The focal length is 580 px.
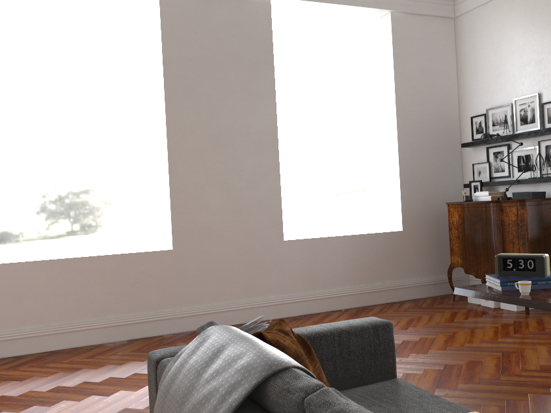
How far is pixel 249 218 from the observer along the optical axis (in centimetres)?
645

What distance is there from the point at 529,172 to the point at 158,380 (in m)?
5.44

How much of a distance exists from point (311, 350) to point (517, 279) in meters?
1.24

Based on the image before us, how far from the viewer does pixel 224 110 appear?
20.9 ft

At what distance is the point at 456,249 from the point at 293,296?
205 centimetres

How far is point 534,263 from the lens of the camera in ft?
10.1

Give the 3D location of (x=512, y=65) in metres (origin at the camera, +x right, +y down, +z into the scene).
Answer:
(2.81, -1.67, 6.73)

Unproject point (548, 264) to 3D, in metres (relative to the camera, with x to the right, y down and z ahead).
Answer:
(1.48, 0.31, 3.08)

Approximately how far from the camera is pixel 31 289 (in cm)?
559

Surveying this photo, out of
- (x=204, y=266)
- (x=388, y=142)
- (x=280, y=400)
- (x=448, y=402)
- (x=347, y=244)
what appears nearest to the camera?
(x=280, y=400)

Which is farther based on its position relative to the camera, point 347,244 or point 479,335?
point 347,244

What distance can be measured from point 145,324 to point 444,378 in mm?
3193

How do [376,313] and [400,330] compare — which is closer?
[400,330]

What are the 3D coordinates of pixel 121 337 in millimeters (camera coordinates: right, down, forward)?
(-1547, 1327, 5891)

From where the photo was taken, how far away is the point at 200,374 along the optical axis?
205 cm

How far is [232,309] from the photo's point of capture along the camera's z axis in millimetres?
6336

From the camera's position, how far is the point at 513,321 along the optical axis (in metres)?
5.66

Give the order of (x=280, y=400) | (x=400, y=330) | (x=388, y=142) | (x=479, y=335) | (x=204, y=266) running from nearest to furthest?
(x=280, y=400) < (x=479, y=335) < (x=400, y=330) < (x=204, y=266) < (x=388, y=142)

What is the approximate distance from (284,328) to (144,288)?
3639 mm

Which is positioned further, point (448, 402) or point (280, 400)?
point (448, 402)

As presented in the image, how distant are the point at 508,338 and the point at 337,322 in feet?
8.88

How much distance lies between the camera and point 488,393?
12.0ft

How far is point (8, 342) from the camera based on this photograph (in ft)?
18.0
